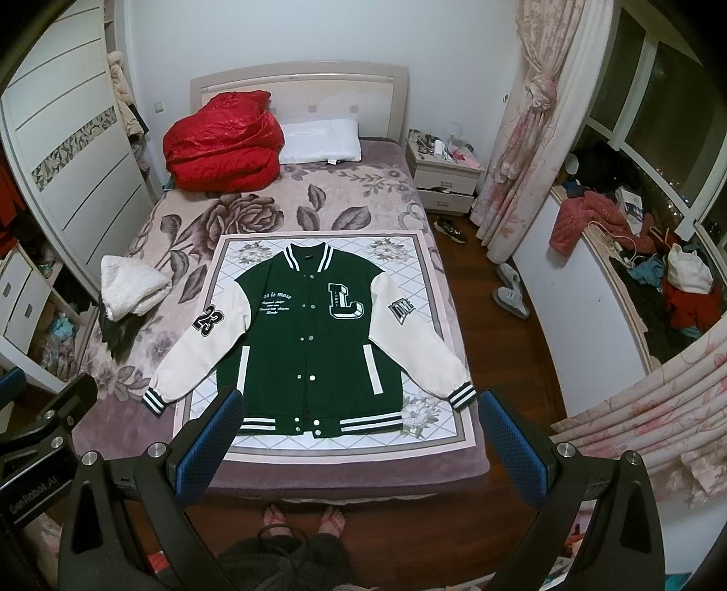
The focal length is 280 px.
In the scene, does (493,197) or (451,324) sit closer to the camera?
(451,324)

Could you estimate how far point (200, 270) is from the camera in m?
1.058

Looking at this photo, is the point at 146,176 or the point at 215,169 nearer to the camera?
the point at 215,169

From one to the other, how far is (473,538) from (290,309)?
4.503 ft

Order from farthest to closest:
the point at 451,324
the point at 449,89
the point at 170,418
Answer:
1. the point at 449,89
2. the point at 451,324
3. the point at 170,418

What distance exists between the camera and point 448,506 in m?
1.046

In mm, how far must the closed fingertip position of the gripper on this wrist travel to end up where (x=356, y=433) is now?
719

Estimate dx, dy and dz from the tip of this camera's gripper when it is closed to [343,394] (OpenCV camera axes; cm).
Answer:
(-6.5, 21.8, 69.8)

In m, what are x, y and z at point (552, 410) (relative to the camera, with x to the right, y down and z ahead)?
(1.178, 0.617, 1.376)

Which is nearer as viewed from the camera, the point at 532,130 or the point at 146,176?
the point at 532,130

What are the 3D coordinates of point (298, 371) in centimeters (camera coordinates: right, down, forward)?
(-20.8, 19.0, 85.3)

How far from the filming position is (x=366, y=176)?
1513 mm

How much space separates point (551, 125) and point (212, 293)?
1.938 metres

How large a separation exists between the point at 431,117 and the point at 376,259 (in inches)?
59.25

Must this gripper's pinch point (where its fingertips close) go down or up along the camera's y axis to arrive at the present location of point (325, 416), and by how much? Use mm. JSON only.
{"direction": "down", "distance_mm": 277}

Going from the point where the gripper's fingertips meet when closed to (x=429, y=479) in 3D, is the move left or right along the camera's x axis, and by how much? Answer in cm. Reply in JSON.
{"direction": "right", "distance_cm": 19.3}

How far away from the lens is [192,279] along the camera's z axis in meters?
1.025

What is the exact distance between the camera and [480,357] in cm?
154.8

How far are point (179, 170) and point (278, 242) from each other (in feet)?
2.550

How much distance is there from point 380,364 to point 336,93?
1.823 m

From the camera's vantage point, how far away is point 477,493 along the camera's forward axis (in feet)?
3.560

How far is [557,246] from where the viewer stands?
1.348 m

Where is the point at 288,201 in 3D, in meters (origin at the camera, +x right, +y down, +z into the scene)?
(-0.397, -0.574, 1.347)

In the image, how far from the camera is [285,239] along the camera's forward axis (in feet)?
3.903

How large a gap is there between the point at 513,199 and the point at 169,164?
215.0 centimetres

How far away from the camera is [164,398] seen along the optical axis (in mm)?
716

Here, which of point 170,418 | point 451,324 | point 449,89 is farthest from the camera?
point 449,89
